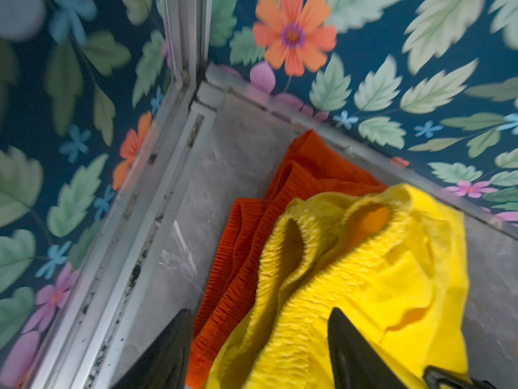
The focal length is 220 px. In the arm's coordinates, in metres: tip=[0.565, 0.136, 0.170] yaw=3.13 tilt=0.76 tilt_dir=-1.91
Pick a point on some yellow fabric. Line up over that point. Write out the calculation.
Yellow fabric: at (396, 289)
Going straight down, the gripper lands at: (221, 284)
Gap right in the image: about 0.130 m
Gap up in the image: about 0.001 m
Image right, in the arm's axes = (cos(yaw), sin(yaw)) = (cos(3.13), sin(3.13)) = (-1.000, 0.012)
Image up, in the arm's axes = (-sin(yaw), cos(yaw)) = (-0.012, -1.000)
Move = gap right * image right + gap up * image up = 0.130 * (-1.000, 0.012) + 0.001 * (-0.012, -1.000) = (-0.130, 0.001) m
Goal = tip + move = (0.565, 0.136) + (-0.130, 0.001) = (0.435, 0.137) m
Length of the move = sqrt((-0.130)^2 + 0.001^2) = 0.130 m
Lined up already (within 0.02 m)? 0.130 >= 0.02, so no
